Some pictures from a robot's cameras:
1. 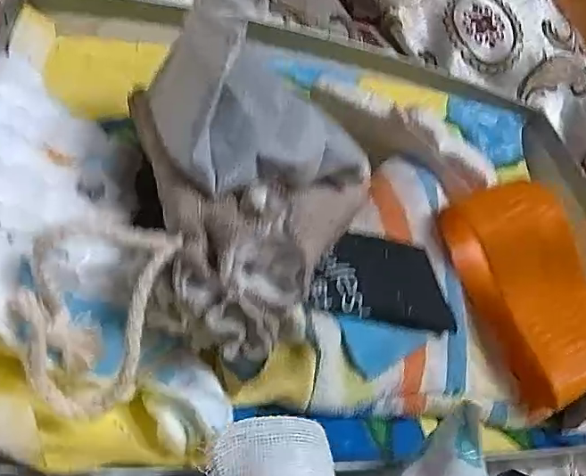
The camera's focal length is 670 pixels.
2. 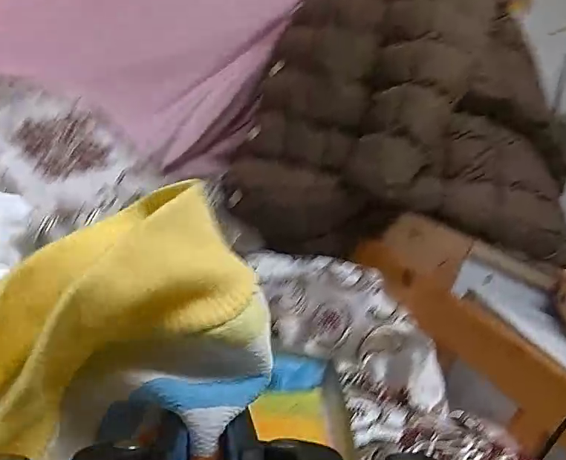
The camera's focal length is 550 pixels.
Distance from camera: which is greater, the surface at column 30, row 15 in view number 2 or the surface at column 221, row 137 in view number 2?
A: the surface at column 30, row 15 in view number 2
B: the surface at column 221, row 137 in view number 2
B
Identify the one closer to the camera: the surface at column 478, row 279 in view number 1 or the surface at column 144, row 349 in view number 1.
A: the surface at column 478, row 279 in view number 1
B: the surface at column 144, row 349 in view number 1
B
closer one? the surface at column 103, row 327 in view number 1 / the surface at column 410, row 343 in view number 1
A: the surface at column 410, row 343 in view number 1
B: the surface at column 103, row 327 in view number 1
B
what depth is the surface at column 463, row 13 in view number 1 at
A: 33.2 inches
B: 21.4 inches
B
